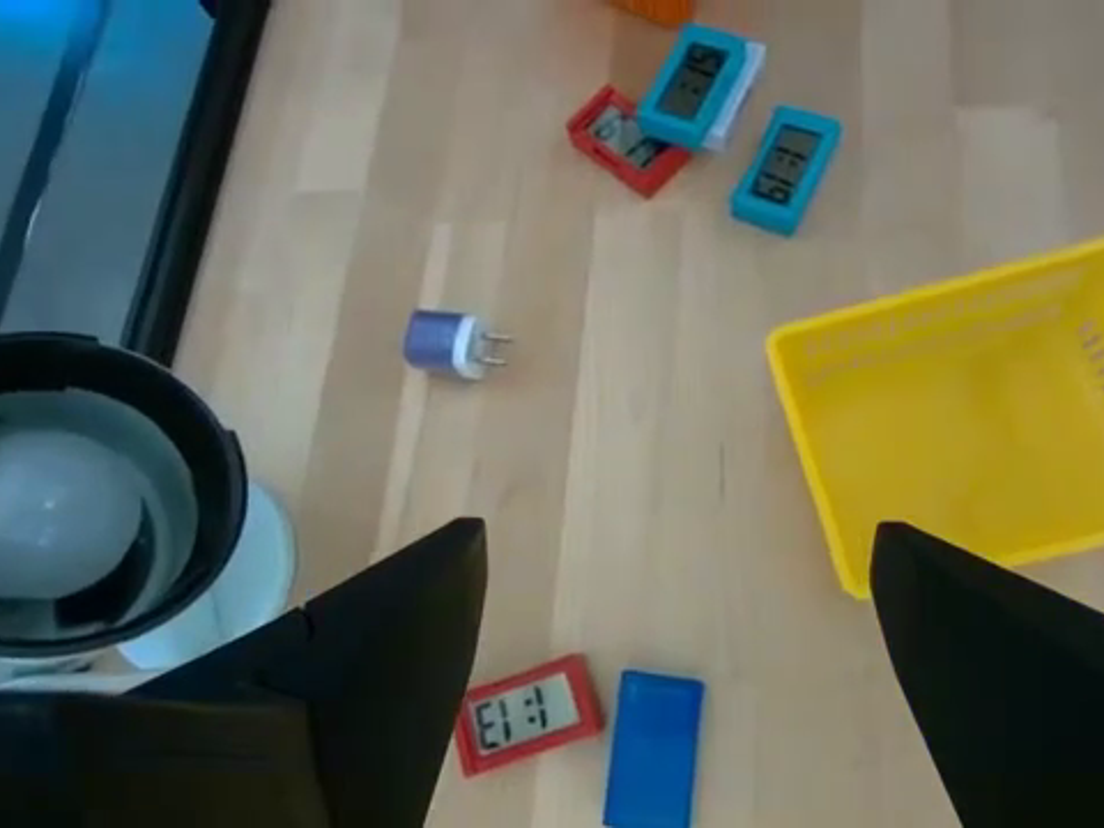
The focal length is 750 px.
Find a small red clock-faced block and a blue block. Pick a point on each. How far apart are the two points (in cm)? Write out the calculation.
Small red clock-faced block: pixel (642, 162), depth: about 39.8 cm
Blue block: pixel (658, 704), depth: about 31.0 cm
Offset in the image plane: about 25.7 cm
Depth offset = 39.8 - 31.0 = 8.8 cm
Total distance = sqrt(offset in the image plane^2 + depth offset^2) = sqrt(25.7^2 + 8.8^2) = 27.2 cm
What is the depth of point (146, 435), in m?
0.272
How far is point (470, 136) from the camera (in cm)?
43.7
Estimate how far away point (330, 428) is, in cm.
39.5
